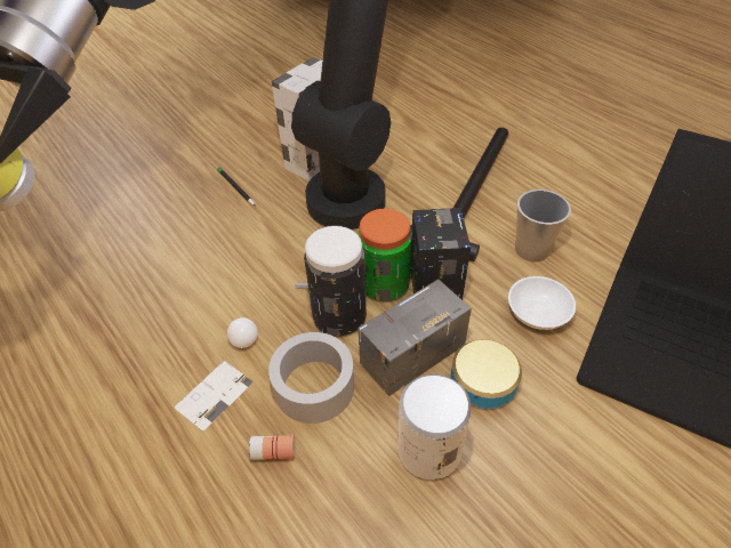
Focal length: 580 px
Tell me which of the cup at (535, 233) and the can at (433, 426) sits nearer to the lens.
the can
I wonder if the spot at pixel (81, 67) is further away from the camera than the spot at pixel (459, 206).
yes
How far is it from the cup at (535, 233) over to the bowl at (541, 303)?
0.099m
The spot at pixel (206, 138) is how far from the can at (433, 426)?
0.765m
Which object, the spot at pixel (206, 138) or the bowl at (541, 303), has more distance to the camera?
the spot at pixel (206, 138)
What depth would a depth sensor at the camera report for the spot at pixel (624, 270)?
0.849m
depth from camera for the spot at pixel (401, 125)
1.128m
